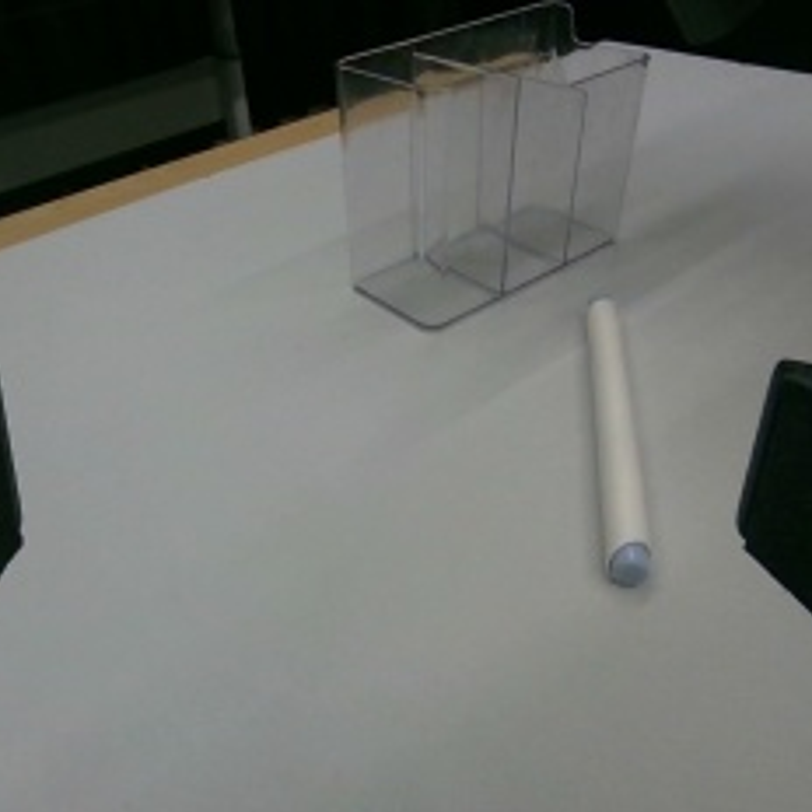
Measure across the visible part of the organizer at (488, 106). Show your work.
True span ≈ 13.5 cm
Edge pixels: (347, 205), (634, 125)
Span in pixels = sqrt((634 - 347)^2 + (205 - 125)^2) = 298 px
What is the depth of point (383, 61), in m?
0.314
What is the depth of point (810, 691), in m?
0.182
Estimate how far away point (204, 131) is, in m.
1.959
